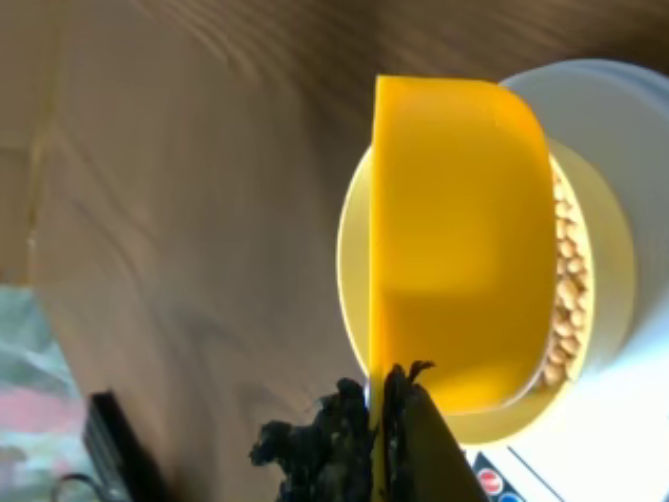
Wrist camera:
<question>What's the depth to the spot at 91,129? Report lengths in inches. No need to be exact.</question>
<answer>30 inches</answer>
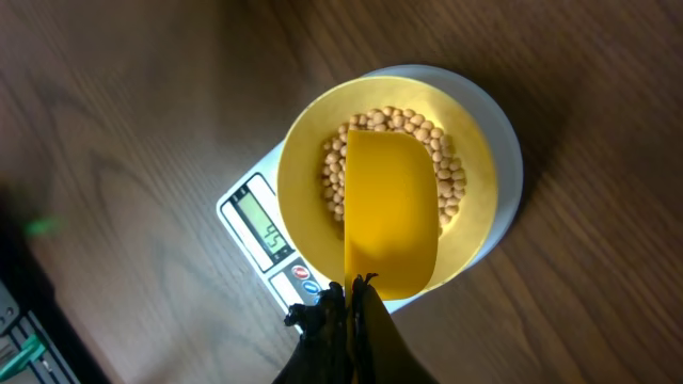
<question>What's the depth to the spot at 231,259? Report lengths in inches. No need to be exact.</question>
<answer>12 inches</answer>
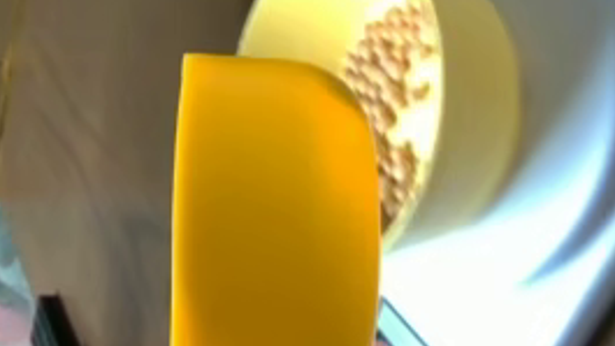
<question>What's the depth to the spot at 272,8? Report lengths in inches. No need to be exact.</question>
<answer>12 inches</answer>
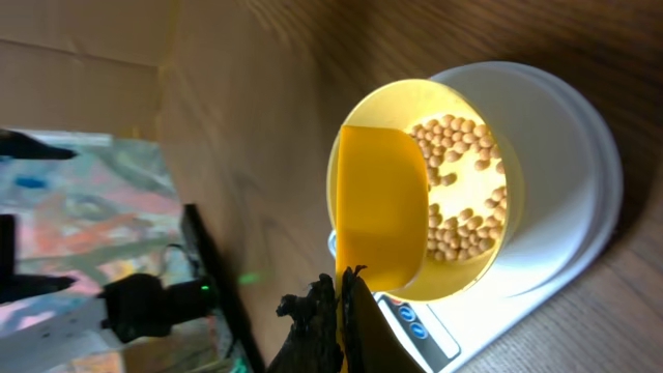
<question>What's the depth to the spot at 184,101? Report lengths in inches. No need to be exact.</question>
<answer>28 inches</answer>
